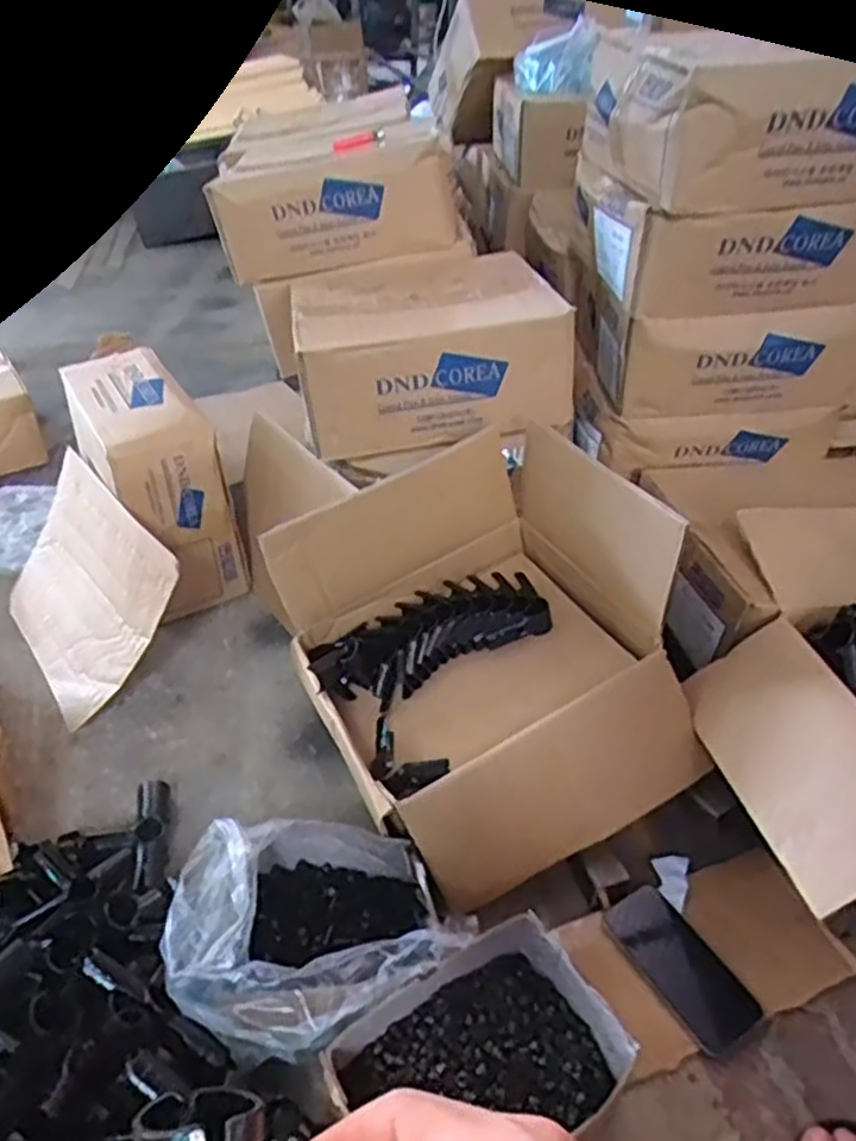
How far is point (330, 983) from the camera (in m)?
0.644
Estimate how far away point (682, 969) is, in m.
0.732
